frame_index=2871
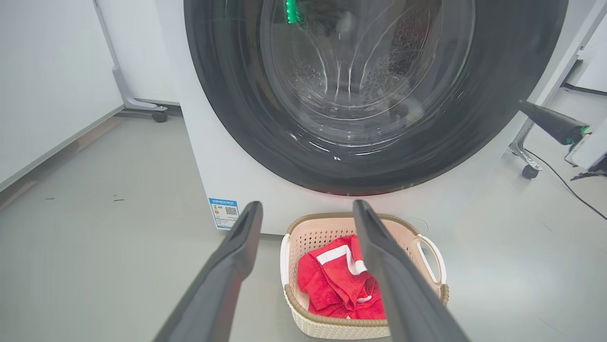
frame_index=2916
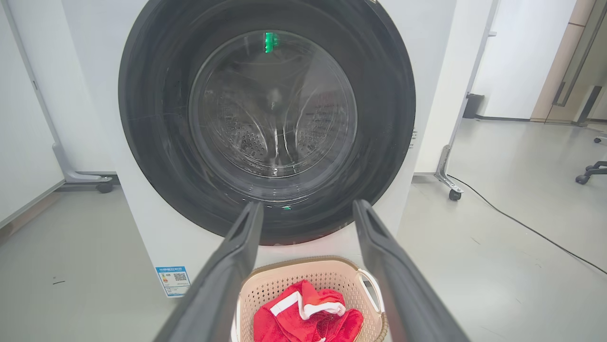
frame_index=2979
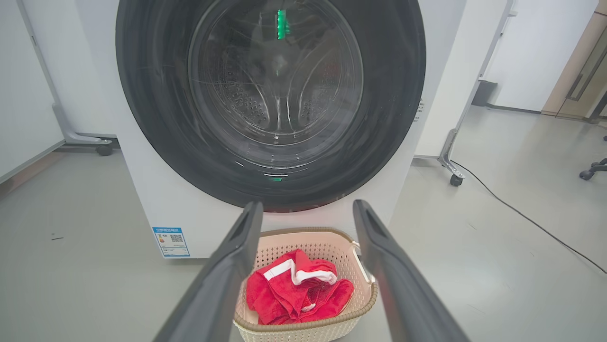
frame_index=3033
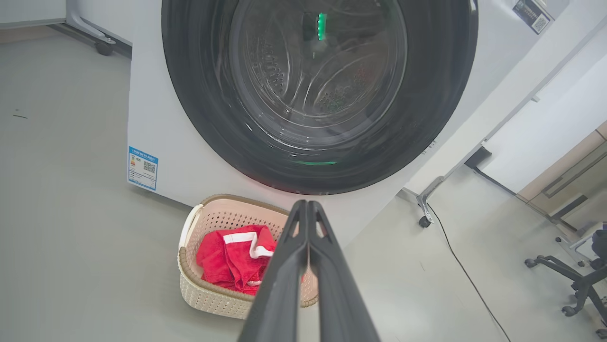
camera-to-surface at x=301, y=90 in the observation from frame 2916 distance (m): 0.368
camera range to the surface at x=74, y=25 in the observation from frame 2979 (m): 0.667
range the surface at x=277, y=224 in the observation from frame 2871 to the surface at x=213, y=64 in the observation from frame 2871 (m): 0.338
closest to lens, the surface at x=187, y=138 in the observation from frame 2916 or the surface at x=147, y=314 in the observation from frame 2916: surface at x=187, y=138 in the observation from frame 2916
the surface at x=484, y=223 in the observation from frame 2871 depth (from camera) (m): 0.639
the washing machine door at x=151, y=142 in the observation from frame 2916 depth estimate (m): 0.301
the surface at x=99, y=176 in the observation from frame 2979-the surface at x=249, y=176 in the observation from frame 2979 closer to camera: surface at x=249, y=176 in the observation from frame 2979
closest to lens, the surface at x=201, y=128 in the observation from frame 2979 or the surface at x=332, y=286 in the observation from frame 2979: surface at x=201, y=128 in the observation from frame 2979
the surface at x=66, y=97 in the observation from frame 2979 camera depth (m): 0.780
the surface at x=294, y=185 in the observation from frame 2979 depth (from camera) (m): 0.402
